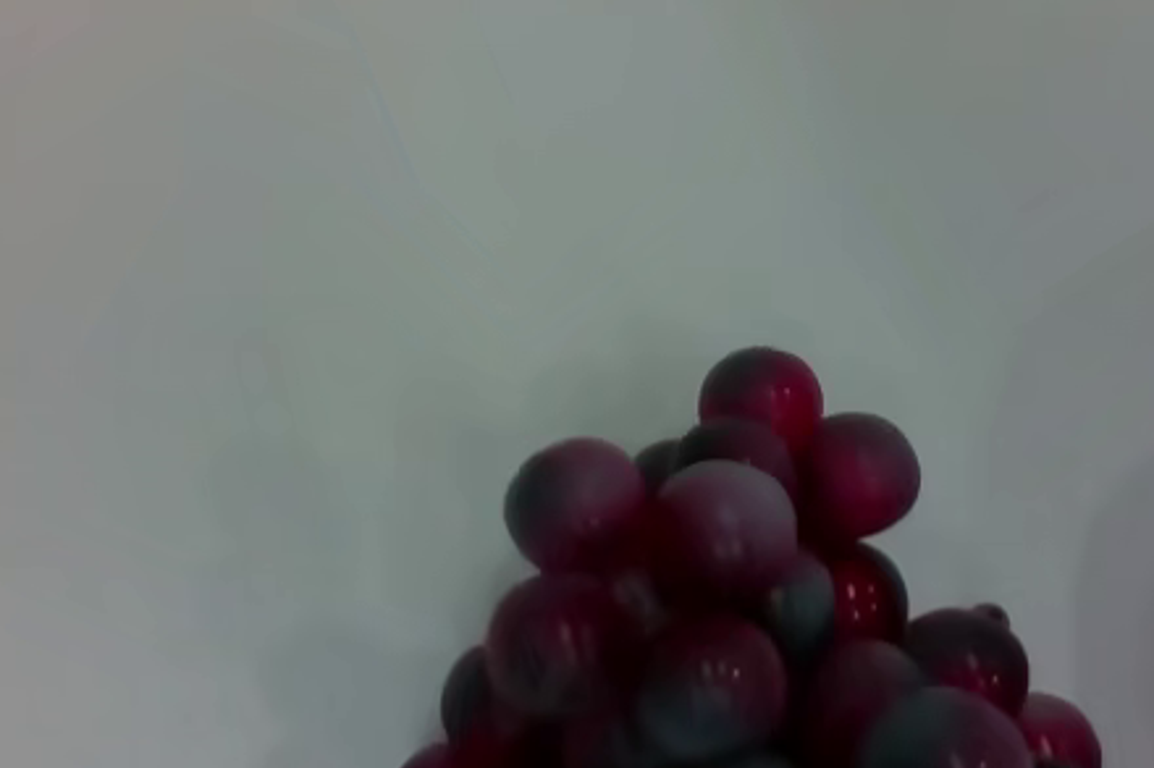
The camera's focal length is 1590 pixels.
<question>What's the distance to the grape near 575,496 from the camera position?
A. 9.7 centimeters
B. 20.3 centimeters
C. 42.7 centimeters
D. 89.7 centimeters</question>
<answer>B</answer>
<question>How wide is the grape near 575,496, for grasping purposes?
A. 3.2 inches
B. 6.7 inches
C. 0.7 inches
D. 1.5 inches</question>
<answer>C</answer>
